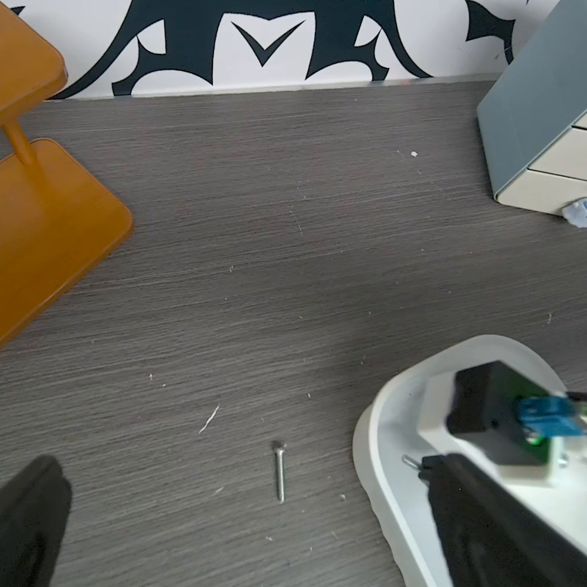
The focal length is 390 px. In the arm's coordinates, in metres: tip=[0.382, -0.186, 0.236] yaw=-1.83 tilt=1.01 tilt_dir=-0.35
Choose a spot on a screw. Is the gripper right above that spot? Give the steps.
Screw: at (280, 447)
Going straight down, the gripper lands at: (200, 496)
Offset right in the picture ≈ 0.060 m
Offset up in the picture ≈ 0.030 m
Picture right, in the arm's axes = (cos(yaw), sin(yaw)) = (cos(-1.83), sin(-1.83)) = (-0.256, -0.967)
Picture up, in the arm's axes = (-sin(yaw), cos(yaw)) = (0.967, -0.256)
Move = offset right · picture right + offset up · picture up = 0.060 · (-0.256, -0.967) + 0.030 · (0.967, -0.256) = (0.014, -0.066) m
Target = tip + move = (0.382, -0.186) + (0.014, -0.066) = (0.396, -0.252) m
Length of the move = √(0.014² + (-0.066)²) = 0.067 m
Lined up (within 0.02 m)? 0.067 ≥ 0.02, so no
